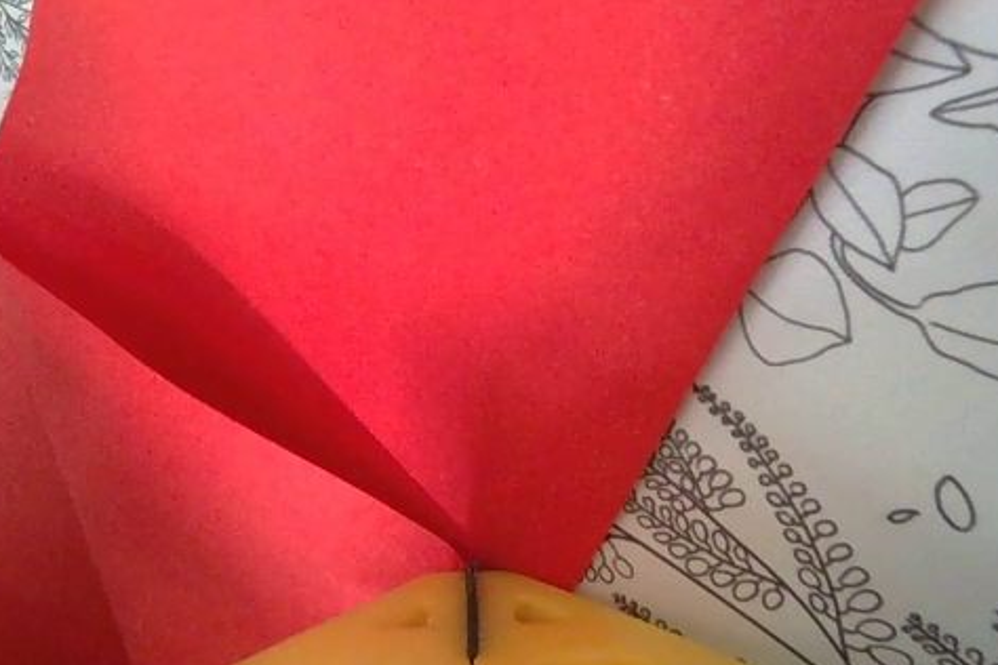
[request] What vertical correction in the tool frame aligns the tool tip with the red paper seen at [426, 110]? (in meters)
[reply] Up 0.055 m.
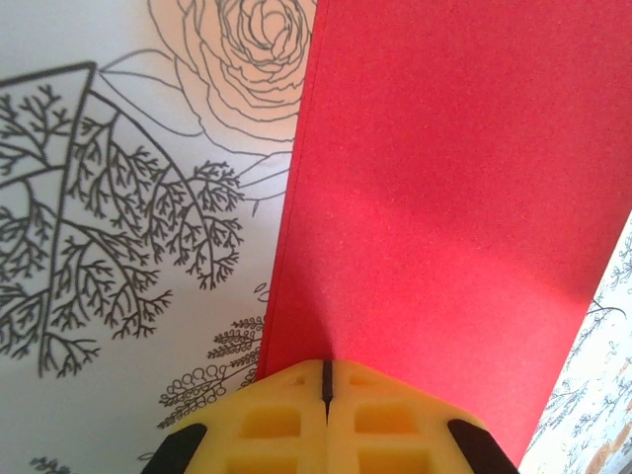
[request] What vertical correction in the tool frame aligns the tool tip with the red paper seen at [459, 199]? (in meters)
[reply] Up 0.037 m.
